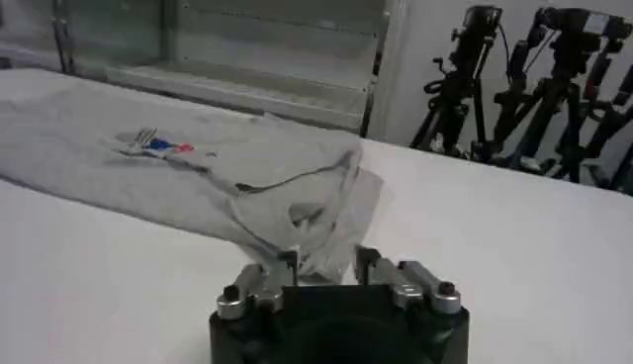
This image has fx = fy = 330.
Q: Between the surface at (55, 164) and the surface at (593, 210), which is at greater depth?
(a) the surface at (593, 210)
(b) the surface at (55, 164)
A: (a) the surface at (593, 210)
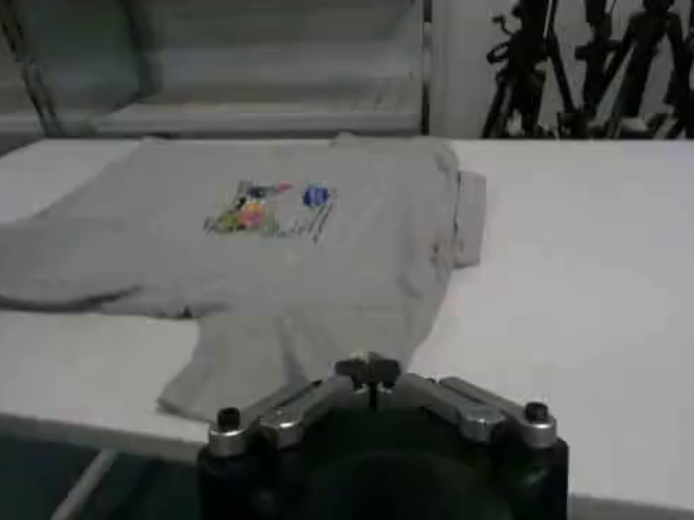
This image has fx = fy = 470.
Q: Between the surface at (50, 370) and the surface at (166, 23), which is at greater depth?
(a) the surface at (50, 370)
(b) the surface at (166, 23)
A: (b) the surface at (166, 23)
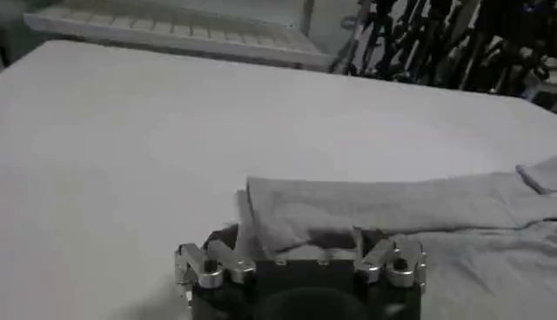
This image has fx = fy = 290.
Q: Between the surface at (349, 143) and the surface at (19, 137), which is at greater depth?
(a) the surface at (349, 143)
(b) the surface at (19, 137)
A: (a) the surface at (349, 143)
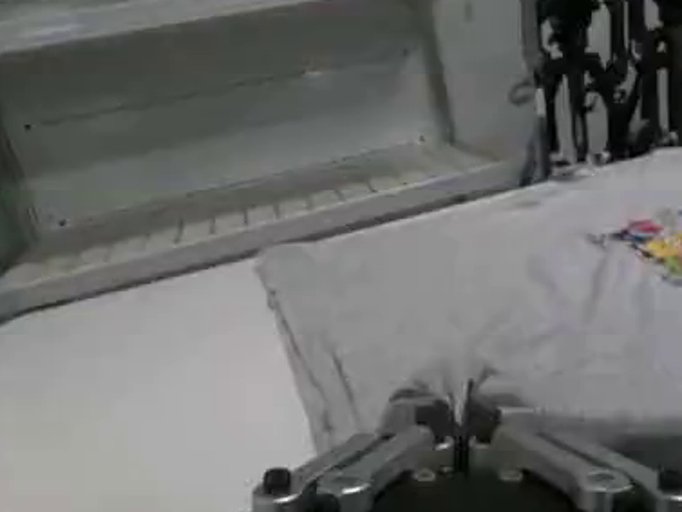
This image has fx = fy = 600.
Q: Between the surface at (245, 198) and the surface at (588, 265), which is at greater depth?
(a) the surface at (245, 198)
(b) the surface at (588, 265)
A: (a) the surface at (245, 198)
